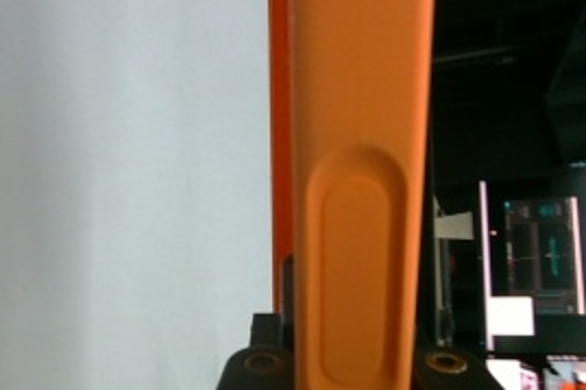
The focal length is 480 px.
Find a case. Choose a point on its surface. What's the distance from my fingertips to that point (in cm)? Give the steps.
Where the fingertips would meet: pixel (326, 288), depth: about 11.2 cm
Case: pixel (362, 271), depth: about 5.1 cm
Forward = object depth - fingertip depth = 5.1 - 11.2 = -6.1 cm
Right of the fingertips: about -0.1 cm
Down from the fingertips: about -0.5 cm
Total distance = sqrt(forward^2 + right^2 + down^2) = sqrt((-6.1)^2 + (-0.1)^2 + (-0.5)^2) = 6.1 cm
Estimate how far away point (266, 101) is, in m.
0.419
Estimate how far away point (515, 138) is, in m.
1.585
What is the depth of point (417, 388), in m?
0.069
